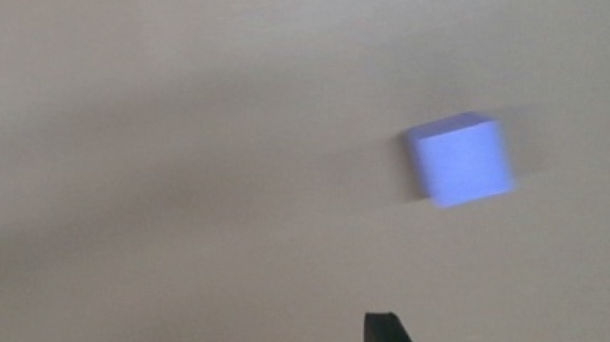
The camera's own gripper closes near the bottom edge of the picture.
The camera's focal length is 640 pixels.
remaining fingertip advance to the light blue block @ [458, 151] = 34.9 centimeters
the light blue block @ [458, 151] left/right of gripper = Right
